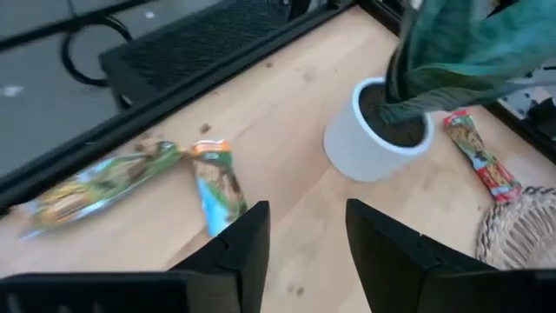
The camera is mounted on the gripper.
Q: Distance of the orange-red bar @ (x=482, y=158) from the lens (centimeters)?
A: 37
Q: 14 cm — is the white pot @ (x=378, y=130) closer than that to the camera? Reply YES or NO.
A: NO
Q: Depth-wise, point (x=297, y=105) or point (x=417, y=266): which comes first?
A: point (x=417, y=266)
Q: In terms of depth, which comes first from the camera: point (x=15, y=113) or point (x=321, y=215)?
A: point (x=321, y=215)
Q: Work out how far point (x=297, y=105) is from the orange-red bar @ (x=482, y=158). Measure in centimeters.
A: 26
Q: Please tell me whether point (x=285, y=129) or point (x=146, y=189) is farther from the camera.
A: point (x=285, y=129)
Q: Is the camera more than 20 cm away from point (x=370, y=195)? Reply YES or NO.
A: YES
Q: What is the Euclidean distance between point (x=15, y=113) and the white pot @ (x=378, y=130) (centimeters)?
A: 126
